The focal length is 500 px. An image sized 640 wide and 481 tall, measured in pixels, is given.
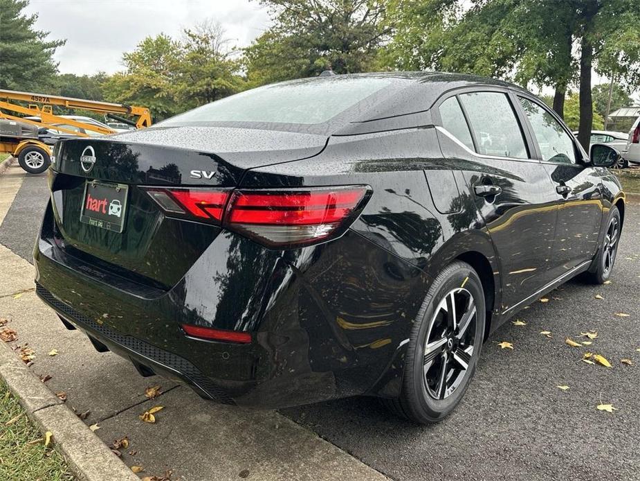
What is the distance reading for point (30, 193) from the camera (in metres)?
9.52

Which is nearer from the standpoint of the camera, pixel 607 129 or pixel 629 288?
pixel 629 288

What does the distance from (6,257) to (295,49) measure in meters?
23.9

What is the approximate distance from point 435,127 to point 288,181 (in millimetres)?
947

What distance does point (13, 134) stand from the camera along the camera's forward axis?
12.1 meters

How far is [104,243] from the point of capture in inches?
77.0

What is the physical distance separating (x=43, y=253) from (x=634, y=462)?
8.81ft

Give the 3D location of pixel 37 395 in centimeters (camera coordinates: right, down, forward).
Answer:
(-134, 73, 235)

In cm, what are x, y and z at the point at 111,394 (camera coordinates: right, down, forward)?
(-107, 79, 254)

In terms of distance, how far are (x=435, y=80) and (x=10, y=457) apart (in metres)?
2.53

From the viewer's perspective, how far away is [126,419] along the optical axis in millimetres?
2332

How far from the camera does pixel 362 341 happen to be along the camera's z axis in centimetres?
180

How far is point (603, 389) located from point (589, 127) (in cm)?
1360

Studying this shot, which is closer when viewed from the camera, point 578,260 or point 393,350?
point 393,350

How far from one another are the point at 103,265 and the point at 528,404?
2089mm

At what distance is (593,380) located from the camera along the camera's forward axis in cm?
272

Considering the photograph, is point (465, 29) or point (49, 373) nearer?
point (49, 373)

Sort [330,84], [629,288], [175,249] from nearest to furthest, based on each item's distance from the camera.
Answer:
[175,249]
[330,84]
[629,288]

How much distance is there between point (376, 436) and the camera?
2.19 meters

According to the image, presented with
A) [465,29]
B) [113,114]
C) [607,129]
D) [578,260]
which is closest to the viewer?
[578,260]

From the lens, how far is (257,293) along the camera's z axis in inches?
61.3

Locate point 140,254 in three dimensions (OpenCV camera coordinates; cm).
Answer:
(-65, 5, 180)

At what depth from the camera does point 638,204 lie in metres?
9.95
